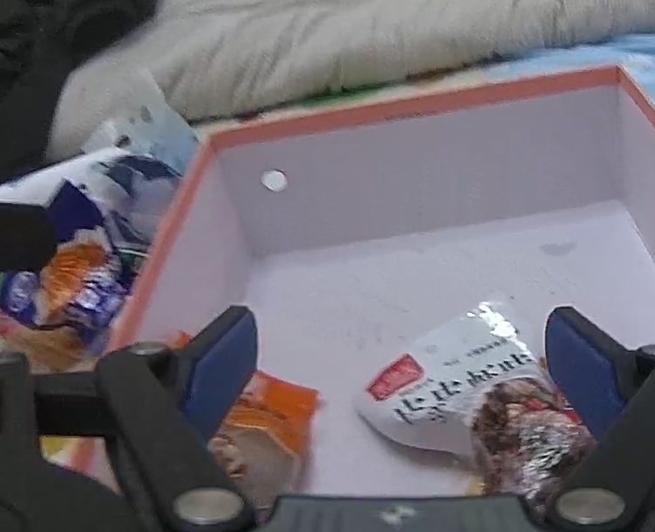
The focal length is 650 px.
orange bag pixel: (274, 415)
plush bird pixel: Not in this picture
distance between the spot at (375, 512) and the spot at (84, 362): 42.9cm
